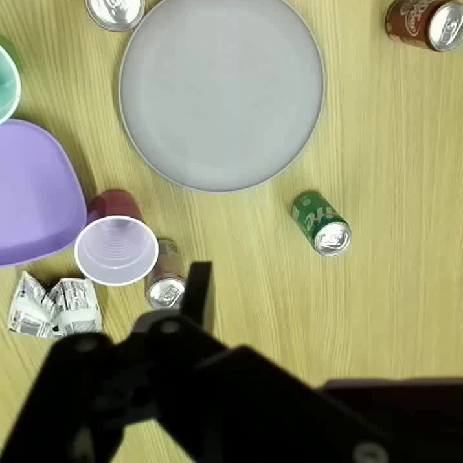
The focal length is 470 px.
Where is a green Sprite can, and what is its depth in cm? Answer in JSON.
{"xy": [324, 227], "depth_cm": 62.3}
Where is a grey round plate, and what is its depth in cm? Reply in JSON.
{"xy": [220, 79], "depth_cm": 60.0}
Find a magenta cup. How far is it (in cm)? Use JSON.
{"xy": [116, 247], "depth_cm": 61.6}
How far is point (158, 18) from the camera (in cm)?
54.6
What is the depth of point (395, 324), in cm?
88.8
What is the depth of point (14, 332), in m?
0.687
